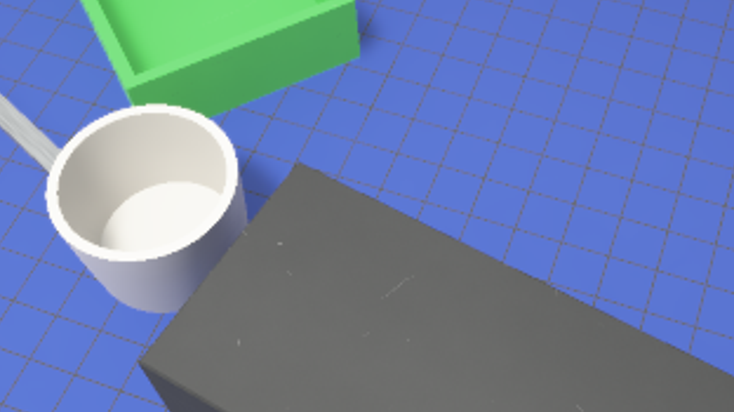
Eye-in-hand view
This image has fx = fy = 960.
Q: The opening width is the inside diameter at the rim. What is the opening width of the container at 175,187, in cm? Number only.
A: 5.5
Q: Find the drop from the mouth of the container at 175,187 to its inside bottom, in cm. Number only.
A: 3.7
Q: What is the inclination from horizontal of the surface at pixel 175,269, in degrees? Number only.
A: 87
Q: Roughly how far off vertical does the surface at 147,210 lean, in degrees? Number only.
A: 90
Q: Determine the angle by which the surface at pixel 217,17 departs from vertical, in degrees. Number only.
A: 90
